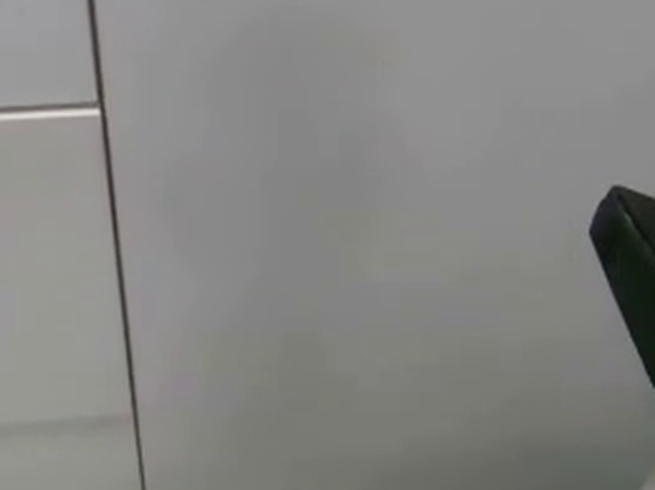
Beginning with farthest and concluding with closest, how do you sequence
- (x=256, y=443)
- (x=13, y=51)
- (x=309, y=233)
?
1. (x=256, y=443)
2. (x=309, y=233)
3. (x=13, y=51)

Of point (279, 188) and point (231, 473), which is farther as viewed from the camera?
point (231, 473)

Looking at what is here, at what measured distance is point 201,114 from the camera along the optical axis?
37.4cm

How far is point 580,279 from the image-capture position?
19.59 inches

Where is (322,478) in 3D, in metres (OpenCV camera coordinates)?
(-0.005, 0.166, 0.583)

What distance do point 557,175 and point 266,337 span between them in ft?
0.592

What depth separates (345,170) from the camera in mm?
412

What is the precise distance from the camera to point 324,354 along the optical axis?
497 millimetres

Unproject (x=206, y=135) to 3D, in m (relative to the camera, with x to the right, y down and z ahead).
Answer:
(-0.057, -0.051, 0.382)

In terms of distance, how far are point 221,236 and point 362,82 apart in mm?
107

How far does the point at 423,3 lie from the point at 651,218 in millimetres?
255

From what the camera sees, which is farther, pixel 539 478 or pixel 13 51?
pixel 539 478

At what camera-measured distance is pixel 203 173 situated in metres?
0.395

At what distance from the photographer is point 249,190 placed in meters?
0.407

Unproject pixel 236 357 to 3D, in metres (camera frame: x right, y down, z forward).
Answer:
(-0.055, 0.067, 0.484)

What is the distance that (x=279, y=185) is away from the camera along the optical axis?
1.341 feet

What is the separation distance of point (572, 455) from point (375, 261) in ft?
0.889

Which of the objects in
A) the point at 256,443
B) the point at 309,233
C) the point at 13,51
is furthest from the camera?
the point at 256,443

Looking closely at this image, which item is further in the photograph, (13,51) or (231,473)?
(231,473)

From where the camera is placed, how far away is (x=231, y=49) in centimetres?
35.6

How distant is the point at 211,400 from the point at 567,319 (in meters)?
0.223

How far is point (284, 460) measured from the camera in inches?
22.07

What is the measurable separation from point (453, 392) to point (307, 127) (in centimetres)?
23.5
